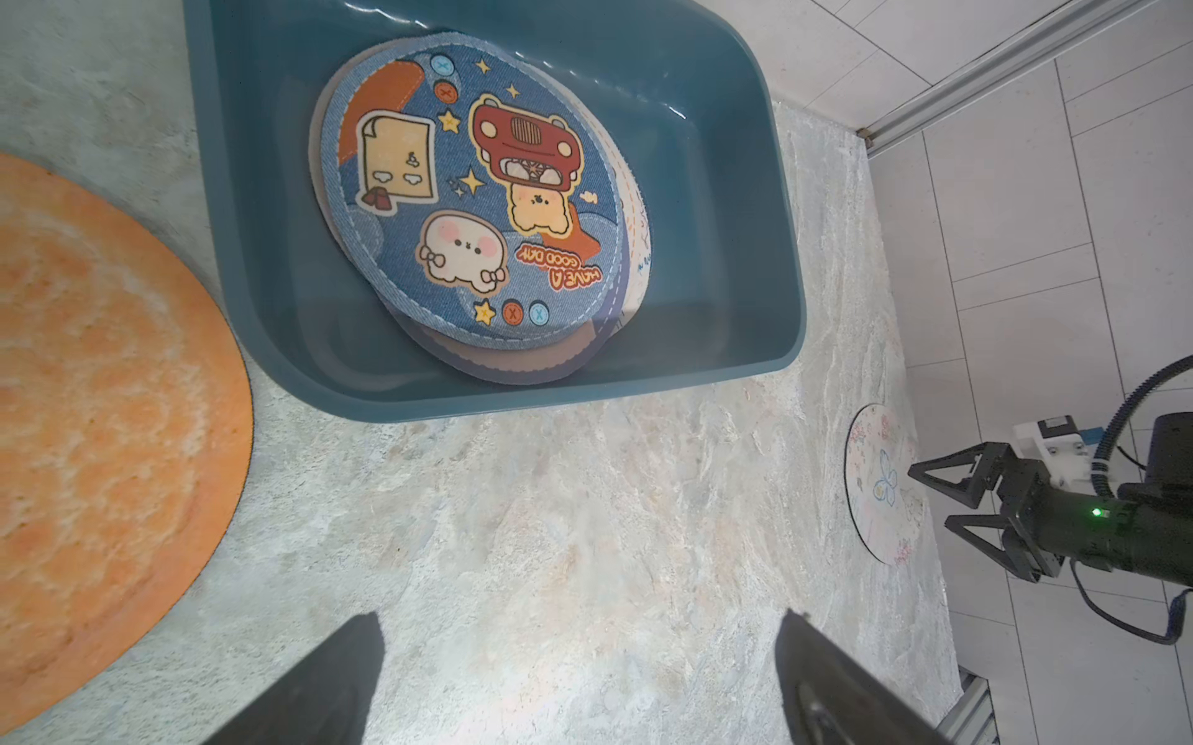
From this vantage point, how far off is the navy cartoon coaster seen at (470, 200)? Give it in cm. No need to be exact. 24
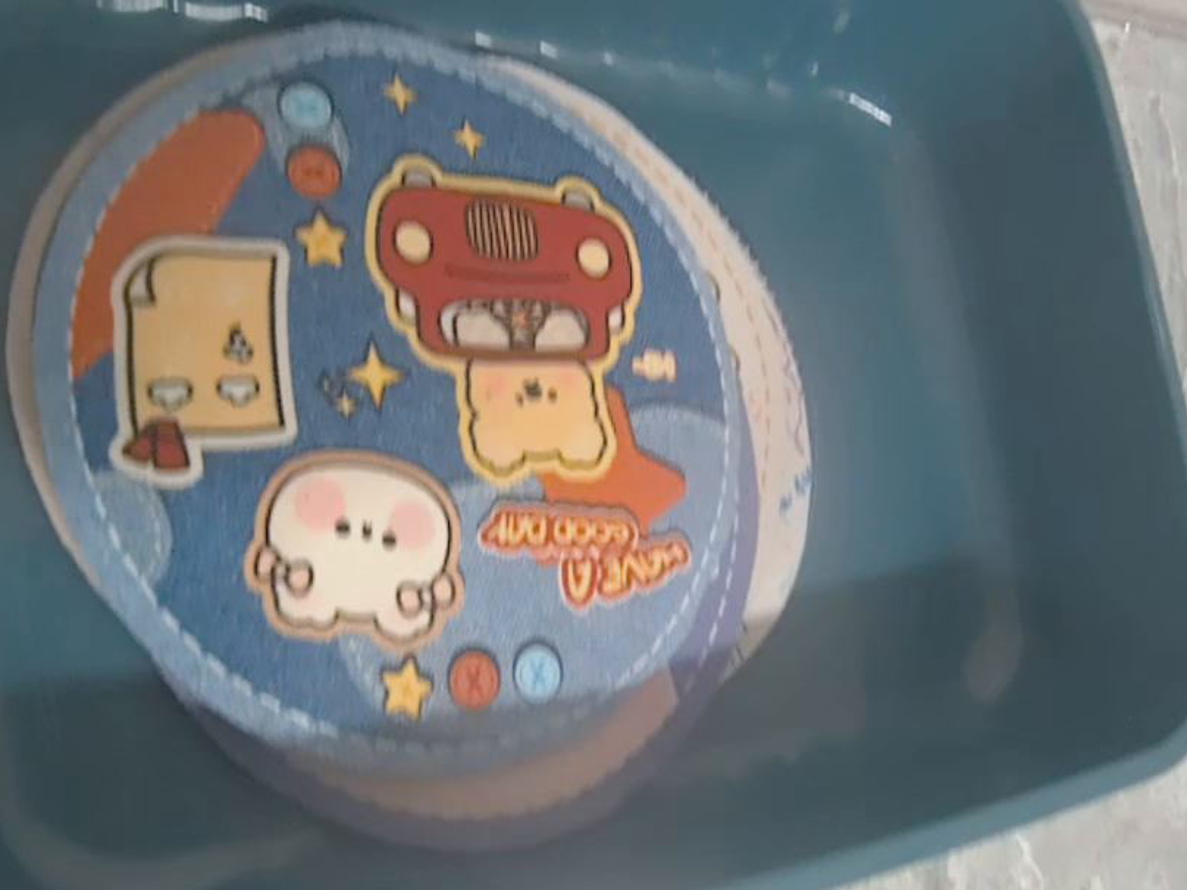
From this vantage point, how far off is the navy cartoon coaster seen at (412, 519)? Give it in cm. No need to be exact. 24
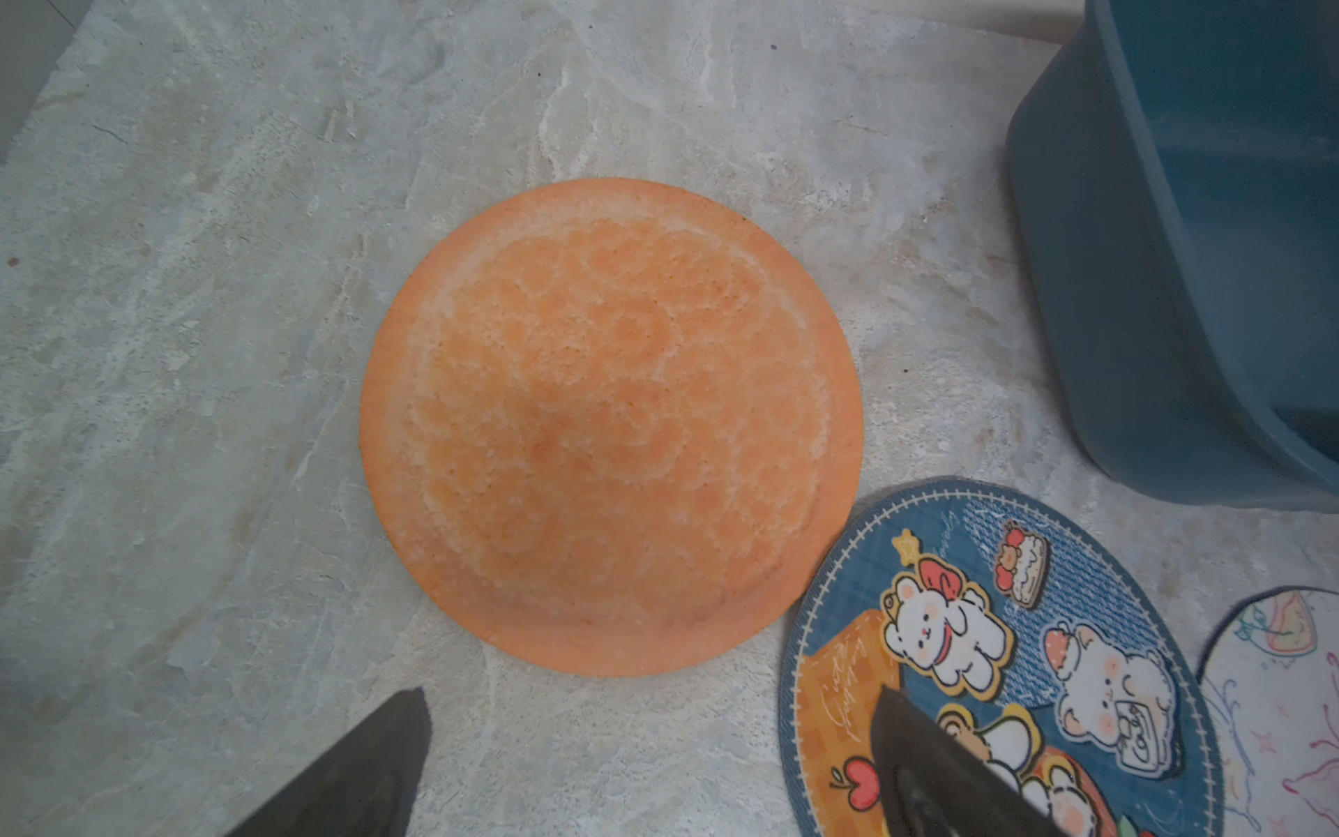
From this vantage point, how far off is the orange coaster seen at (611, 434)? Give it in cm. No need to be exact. 19
